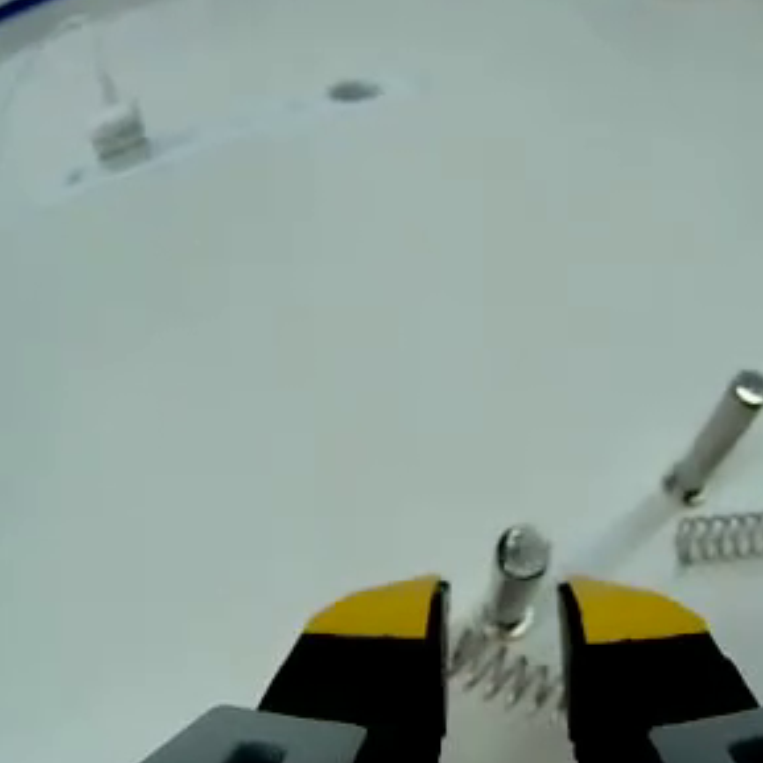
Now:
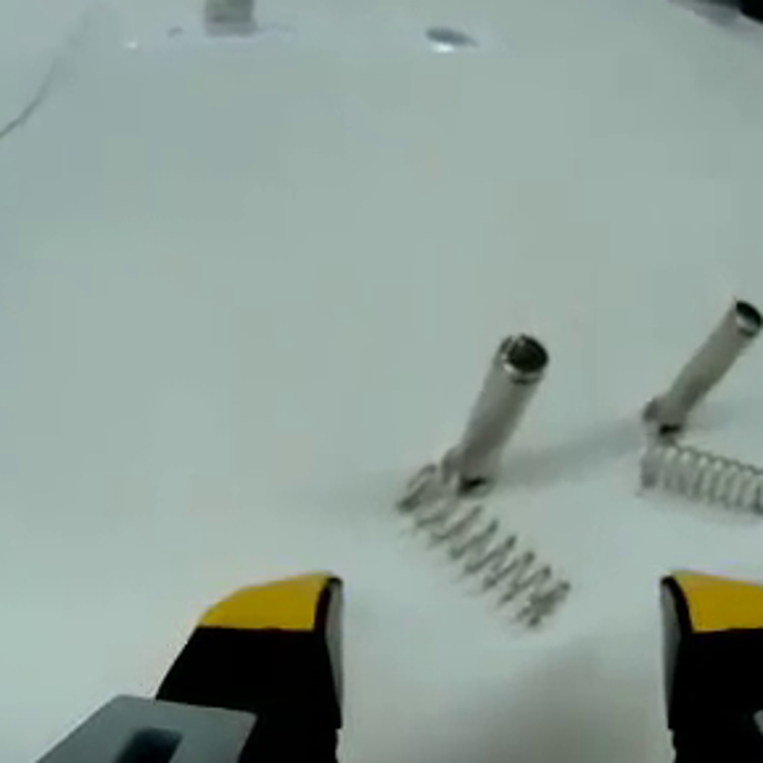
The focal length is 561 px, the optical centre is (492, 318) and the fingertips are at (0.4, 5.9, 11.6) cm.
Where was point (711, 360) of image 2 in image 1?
[722, 432]
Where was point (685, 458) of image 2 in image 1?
[716, 526]
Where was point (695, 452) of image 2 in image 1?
[725, 517]
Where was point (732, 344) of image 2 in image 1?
[741, 416]
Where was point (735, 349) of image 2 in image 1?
[744, 420]
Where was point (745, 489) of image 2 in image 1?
out of view
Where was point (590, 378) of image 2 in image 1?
[599, 464]
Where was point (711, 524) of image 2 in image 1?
[756, 578]
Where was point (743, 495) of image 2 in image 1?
out of view
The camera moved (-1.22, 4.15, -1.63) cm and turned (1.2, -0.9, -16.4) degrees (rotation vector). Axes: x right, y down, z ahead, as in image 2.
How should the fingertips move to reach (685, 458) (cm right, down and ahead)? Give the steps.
In image 1: (716, 526)
Lens distortion: too large to triangulate
Depth ≈ 17.2 cm
Right of the camera ≈ 6.3 cm
Down from the camera ≈ 4.6 cm
From the fingertips = (right, down, depth) − fingertips = (6.3, 4.6, 17.2) − (0.4, 5.9, 11.6) = (5.9, -1.3, 5.6) cm
Would the fingertips close on that exact spot? no
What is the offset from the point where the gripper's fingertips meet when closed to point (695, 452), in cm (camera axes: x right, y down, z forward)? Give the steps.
In image 1: (725, 517)
Lens distortion: too large to triangulate
Depth ≈ 17.3 cm
Right of the camera ≈ 6.7 cm
Down from the camera ≈ 4.4 cm
From the fingertips = (right, down, depth) − fingertips = (6.7, 4.4, 17.3) − (0.4, 5.9, 11.6) = (6.3, -1.5, 5.7) cm
Would the fingertips close on that exact spot? no
